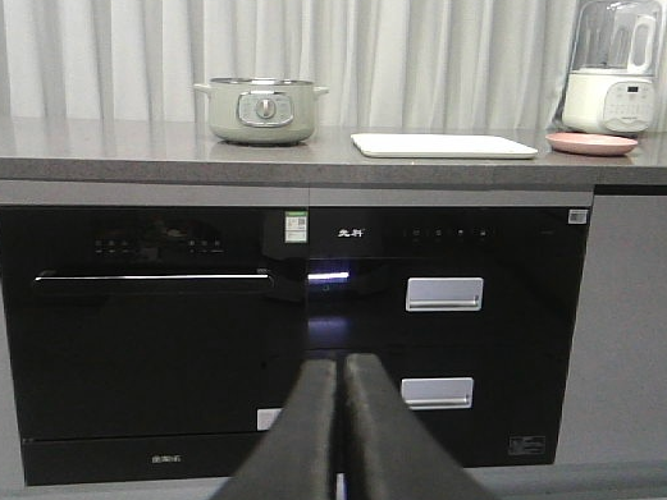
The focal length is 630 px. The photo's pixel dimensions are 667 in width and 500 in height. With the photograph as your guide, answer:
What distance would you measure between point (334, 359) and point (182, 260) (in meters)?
0.38

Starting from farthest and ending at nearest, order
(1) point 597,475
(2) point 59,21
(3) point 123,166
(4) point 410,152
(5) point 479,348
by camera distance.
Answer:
1. (2) point 59,21
2. (1) point 597,475
3. (5) point 479,348
4. (4) point 410,152
5. (3) point 123,166

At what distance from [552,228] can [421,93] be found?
0.69m

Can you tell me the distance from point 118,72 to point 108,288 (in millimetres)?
761

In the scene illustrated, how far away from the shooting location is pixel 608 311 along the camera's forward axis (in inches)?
54.40

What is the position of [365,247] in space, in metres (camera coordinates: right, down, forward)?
(0.064, -0.005, 1.282)

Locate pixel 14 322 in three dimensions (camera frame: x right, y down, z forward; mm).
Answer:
(-617, 141, 1238)

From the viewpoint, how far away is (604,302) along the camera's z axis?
4.507 feet

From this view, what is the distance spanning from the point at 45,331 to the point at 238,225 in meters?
0.43

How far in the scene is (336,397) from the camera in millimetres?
102

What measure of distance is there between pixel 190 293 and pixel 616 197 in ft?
2.91

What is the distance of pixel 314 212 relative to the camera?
4.095 ft

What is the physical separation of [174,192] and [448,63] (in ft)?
3.15

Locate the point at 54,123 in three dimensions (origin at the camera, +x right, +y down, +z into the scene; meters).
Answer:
(-0.709, -0.322, 1.615)

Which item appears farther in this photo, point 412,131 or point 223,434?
point 412,131

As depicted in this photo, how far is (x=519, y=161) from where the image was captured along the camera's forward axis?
1.29 meters

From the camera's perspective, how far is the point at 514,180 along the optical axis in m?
1.26

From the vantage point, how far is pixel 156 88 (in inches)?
69.59

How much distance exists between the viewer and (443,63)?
1.78 m

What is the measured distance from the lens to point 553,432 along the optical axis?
1474 mm

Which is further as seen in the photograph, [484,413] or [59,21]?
[59,21]

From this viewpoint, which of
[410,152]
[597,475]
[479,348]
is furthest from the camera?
[597,475]
